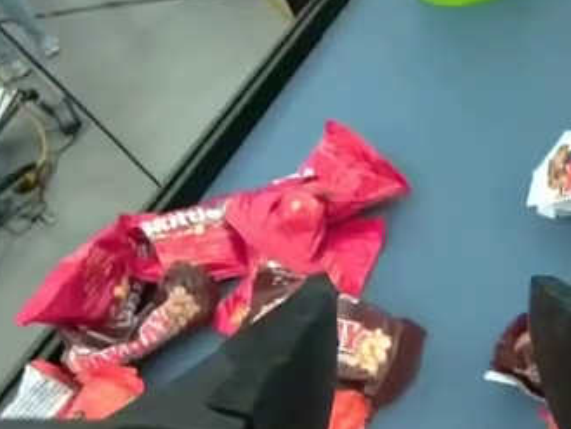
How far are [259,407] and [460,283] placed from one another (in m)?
0.206

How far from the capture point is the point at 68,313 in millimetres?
300

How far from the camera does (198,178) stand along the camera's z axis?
39.1 cm

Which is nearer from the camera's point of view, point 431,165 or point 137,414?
point 137,414

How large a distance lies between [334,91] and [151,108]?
2282 mm

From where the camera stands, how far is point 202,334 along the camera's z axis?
0.996ft

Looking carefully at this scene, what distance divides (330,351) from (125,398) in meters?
0.214

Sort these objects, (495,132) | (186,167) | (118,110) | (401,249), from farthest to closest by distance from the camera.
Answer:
(118,110), (186,167), (495,132), (401,249)

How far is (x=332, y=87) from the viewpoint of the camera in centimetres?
41.2

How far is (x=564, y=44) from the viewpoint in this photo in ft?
1.084

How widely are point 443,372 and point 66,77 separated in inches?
133.72

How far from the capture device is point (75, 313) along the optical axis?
302mm

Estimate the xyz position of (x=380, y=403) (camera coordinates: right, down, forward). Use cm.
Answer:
(3.9, 7.8, 22.7)

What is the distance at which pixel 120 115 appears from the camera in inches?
105.15

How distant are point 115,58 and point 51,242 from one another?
4.463 feet

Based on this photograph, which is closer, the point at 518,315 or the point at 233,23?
the point at 518,315

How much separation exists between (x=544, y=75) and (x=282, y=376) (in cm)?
31.2

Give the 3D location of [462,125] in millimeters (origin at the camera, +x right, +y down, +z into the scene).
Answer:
(105, -53, 322)

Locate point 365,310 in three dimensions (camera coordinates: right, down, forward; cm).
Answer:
(3.5, 4.2, 24.4)

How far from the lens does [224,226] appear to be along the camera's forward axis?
33.9cm

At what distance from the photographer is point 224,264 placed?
1.061 ft

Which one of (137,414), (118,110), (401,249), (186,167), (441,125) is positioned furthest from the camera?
(118,110)

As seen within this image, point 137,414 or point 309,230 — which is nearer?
point 137,414
